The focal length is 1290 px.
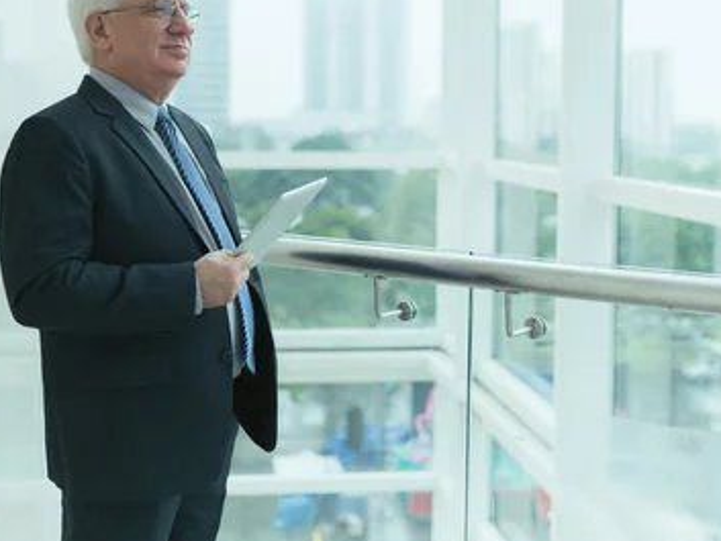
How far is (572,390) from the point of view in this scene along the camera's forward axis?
4944 millimetres

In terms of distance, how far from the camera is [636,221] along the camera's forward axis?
4.75m

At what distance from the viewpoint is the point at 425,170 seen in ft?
23.4

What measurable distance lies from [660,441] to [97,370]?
235cm

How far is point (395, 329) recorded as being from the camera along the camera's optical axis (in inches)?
278

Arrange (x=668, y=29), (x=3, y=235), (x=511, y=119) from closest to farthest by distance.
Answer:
(x=3, y=235) → (x=668, y=29) → (x=511, y=119)

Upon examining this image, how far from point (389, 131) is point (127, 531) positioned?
504cm

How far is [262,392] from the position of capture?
2444 millimetres

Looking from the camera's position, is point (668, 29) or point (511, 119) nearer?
point (668, 29)

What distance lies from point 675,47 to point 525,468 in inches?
73.7

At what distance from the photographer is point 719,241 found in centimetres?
389

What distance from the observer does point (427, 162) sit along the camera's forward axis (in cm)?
708

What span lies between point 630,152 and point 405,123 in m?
2.42

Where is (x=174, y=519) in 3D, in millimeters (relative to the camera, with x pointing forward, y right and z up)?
(2388, -340, -456)

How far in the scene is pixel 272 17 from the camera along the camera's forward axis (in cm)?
703

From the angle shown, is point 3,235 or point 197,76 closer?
point 3,235

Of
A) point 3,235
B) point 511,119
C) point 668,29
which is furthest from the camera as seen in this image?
point 511,119

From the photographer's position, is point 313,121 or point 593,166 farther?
point 313,121

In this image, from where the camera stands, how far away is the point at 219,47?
22.9 feet

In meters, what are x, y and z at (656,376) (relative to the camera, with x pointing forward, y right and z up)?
(4.47, 1.03, -0.37)

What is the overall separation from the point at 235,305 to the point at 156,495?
0.37m

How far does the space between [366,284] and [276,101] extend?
1116 mm

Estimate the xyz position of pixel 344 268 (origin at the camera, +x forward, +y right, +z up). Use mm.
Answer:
(2620, -33, 4)
